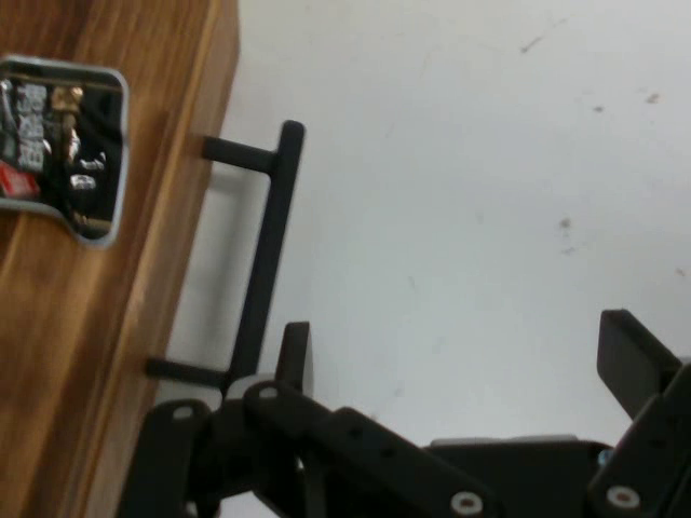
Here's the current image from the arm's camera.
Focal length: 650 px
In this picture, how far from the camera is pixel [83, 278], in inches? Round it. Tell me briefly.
The range from the camera to pixel [83, 278] is 11 in.
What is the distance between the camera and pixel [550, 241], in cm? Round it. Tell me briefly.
Pixel [550, 241] is at a depth of 45 cm.
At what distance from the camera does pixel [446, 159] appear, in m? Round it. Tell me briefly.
Pixel [446, 159] sits 0.45 m from the camera.
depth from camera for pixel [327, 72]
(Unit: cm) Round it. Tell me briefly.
The z-distance from the camera to pixel [327, 72] is 46 cm.
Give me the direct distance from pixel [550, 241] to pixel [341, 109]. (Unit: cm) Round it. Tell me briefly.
The actual distance between pixel [550, 241] and pixel [341, 109] is close to 17 cm.
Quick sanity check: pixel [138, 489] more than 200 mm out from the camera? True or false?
false
